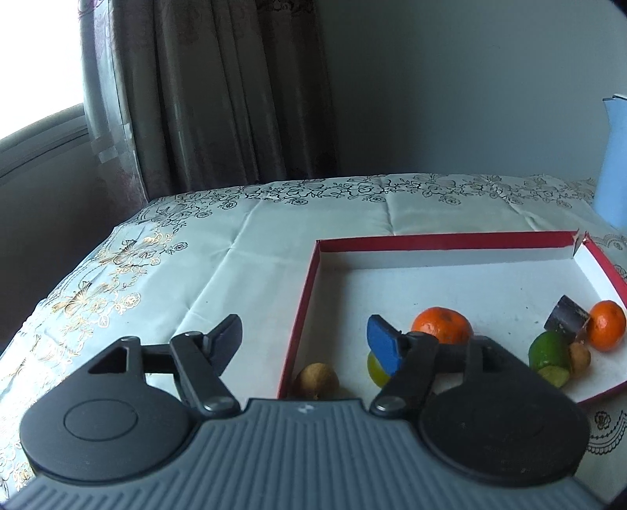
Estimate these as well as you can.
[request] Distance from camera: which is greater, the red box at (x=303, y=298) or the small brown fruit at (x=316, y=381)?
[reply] The red box, it's more distant.
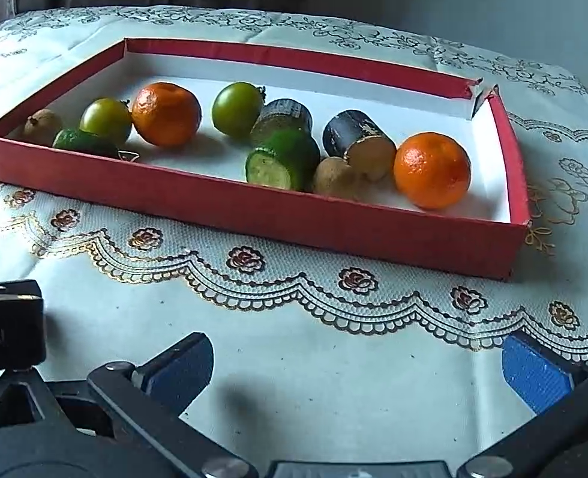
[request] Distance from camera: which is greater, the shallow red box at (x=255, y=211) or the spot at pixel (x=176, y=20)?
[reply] The spot at pixel (x=176, y=20), it's more distant.
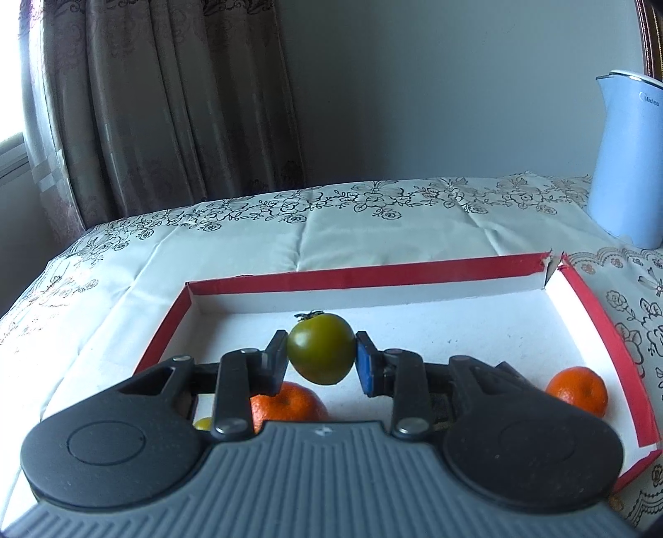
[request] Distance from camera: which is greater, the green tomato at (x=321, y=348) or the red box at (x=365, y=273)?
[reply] The red box, it's more distant.
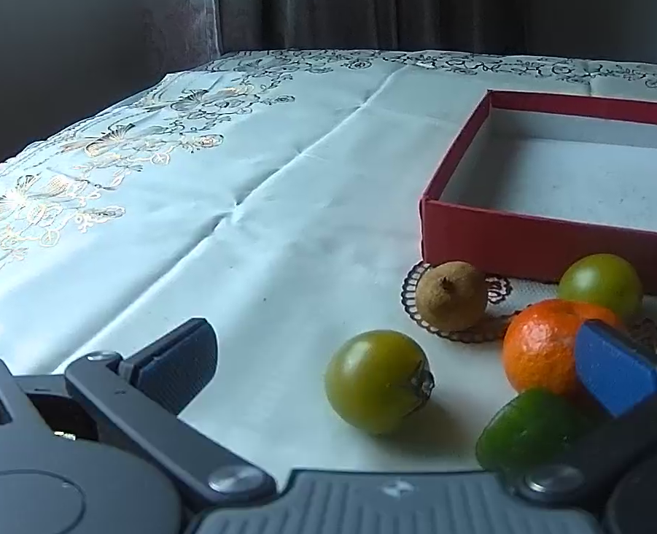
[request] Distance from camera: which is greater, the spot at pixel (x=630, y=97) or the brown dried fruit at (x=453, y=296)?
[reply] The spot at pixel (x=630, y=97), it's more distant.
